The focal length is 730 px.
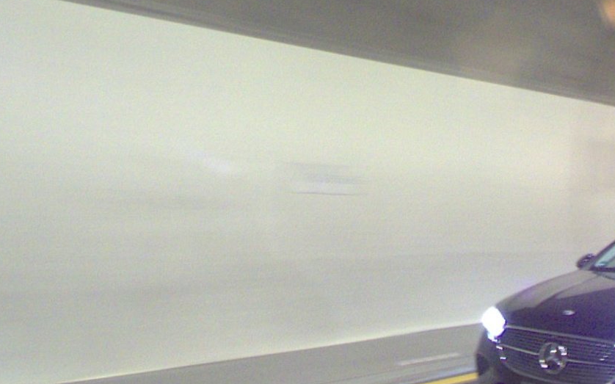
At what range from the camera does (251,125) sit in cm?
729

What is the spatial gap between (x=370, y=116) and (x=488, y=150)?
2.14 m

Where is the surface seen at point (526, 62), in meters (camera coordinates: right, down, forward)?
(2.92, -1.65, 9.56)

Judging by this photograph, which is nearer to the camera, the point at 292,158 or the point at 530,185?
the point at 292,158

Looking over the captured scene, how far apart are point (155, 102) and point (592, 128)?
706cm

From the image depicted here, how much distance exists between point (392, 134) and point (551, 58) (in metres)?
2.94

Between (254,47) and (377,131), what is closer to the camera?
(254,47)

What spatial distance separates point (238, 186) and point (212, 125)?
0.64 m

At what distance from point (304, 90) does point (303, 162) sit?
72cm

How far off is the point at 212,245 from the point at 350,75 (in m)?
2.39

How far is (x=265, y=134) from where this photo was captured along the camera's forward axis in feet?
24.4

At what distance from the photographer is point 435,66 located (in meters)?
8.63

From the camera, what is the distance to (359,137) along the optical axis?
26.7ft

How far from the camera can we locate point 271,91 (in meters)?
7.39

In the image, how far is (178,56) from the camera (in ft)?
22.1

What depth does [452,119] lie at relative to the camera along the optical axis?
900 cm

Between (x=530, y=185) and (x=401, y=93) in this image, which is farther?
(x=530, y=185)

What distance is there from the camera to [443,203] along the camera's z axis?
896 centimetres

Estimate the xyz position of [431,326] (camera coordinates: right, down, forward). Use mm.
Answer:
(1446, 1495, 8328)

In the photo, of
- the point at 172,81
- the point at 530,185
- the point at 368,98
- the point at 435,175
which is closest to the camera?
the point at 172,81

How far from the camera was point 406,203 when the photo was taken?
338 inches

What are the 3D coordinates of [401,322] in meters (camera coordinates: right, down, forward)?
(1.07, 1.41, 8.09)

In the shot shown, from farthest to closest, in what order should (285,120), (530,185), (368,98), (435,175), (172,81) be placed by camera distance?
(530,185), (435,175), (368,98), (285,120), (172,81)
